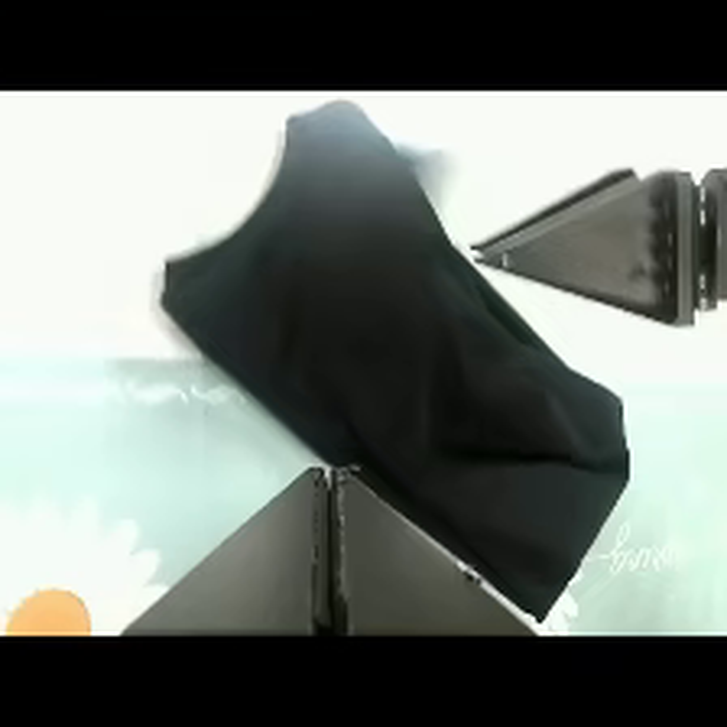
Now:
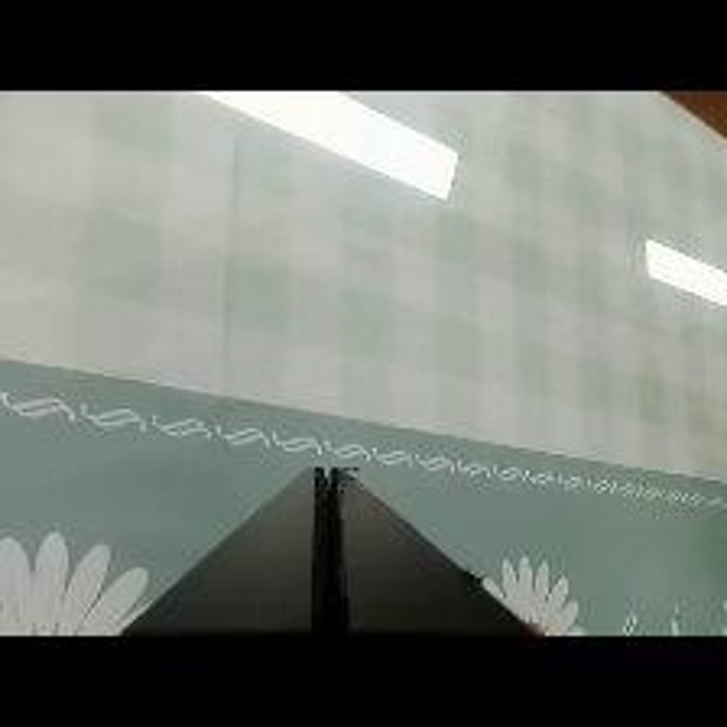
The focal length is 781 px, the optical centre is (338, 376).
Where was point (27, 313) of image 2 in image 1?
out of view
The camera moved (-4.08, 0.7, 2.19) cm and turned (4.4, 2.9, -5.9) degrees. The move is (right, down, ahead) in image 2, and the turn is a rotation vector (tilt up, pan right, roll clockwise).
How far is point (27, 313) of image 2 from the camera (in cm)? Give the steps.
Match in image 1: out of view, so can't triangulate
Estimated depth ≈ 34.2 cm
